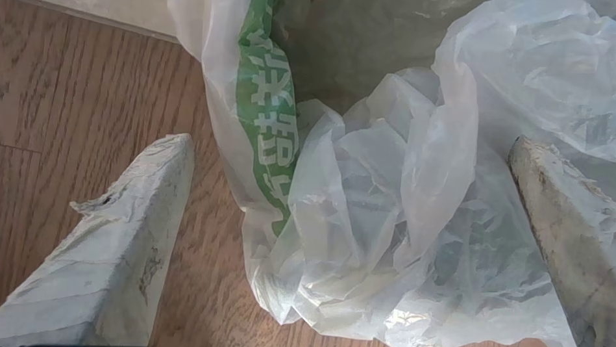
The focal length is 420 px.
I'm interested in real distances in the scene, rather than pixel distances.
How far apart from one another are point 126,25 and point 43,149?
0.436 ft

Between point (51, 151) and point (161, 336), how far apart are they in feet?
0.648

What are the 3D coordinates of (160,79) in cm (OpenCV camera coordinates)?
(-13.5, -8.6, 38.7)

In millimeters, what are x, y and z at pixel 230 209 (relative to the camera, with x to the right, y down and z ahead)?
(-74, 35, 403)

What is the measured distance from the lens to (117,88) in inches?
15.03

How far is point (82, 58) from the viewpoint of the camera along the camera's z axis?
37.6 cm

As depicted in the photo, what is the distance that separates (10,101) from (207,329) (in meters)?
0.271

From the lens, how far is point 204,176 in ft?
1.307

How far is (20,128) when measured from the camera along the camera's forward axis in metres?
0.371

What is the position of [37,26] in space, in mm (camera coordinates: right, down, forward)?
(-235, -128, 368)

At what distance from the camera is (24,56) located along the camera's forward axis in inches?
14.48

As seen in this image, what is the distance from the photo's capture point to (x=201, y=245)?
0.401 m

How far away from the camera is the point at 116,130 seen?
15.10 inches

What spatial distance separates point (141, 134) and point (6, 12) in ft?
0.490

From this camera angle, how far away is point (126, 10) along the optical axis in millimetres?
379

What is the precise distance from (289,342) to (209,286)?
9.9 centimetres

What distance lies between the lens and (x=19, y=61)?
1.206 ft

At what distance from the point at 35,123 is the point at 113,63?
8.5 cm
